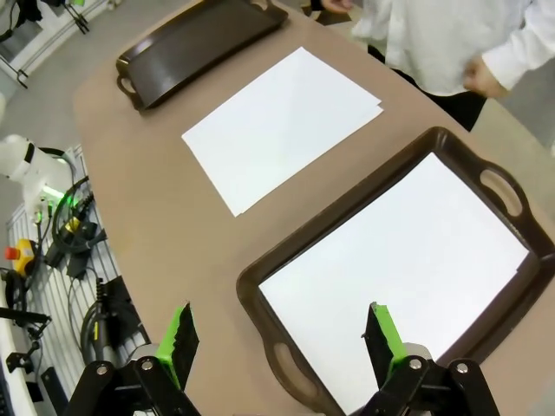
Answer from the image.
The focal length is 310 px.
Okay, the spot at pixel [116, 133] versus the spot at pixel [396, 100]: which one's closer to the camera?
the spot at pixel [396, 100]
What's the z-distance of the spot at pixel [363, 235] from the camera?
40.8 centimeters
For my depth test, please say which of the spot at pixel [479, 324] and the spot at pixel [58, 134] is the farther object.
the spot at pixel [58, 134]
